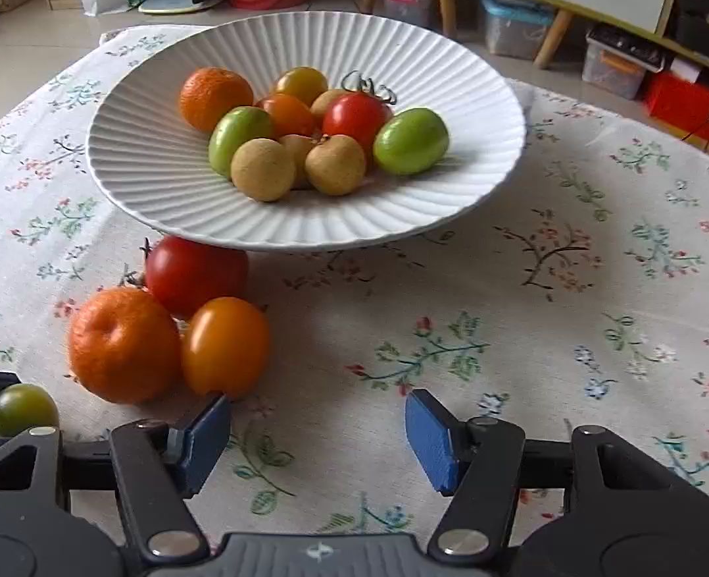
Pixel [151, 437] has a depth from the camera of 9 centimetres.
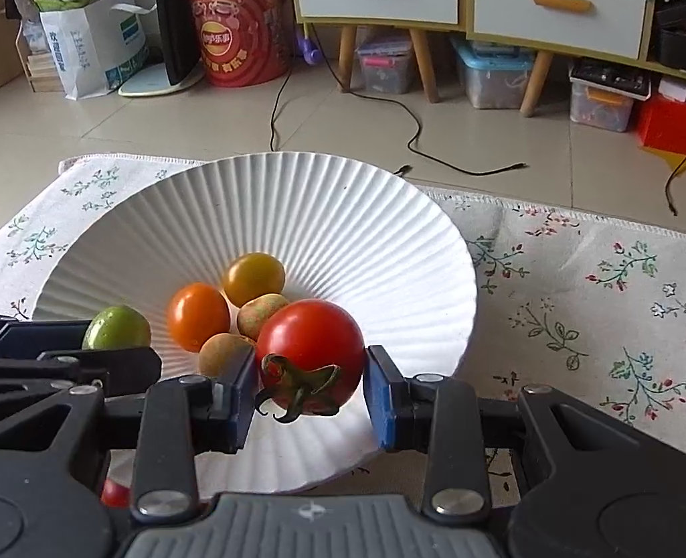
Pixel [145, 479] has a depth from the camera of 6 centimetres.
